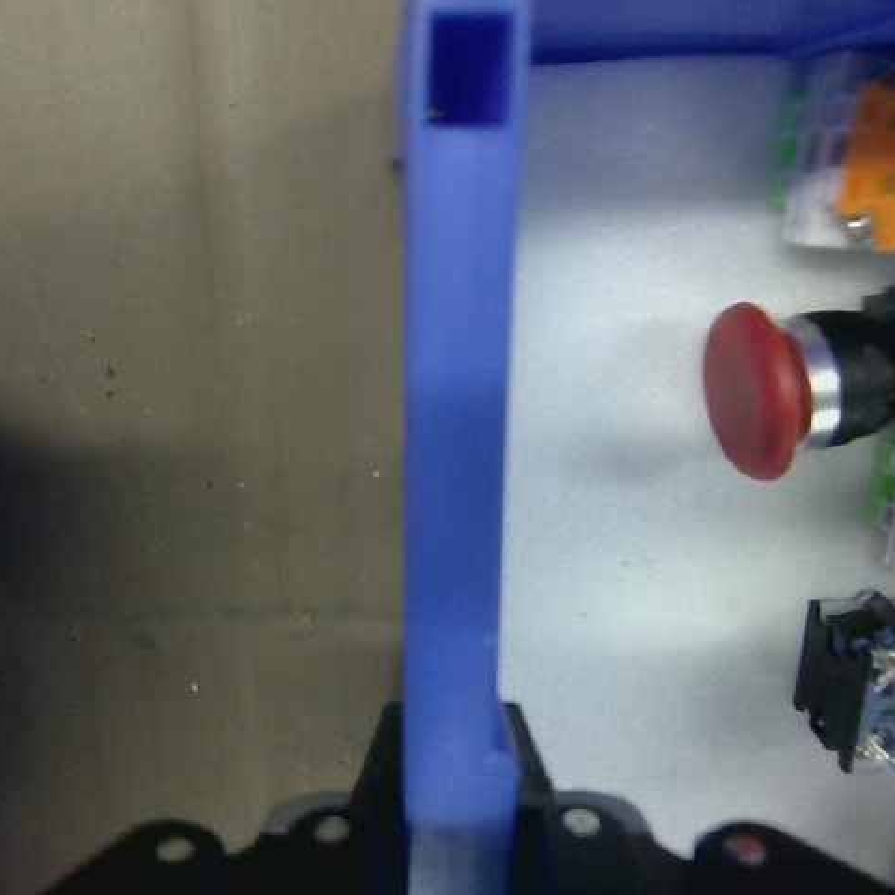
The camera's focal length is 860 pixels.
Guess the length of the red push-button.
Answer:
4.5 cm
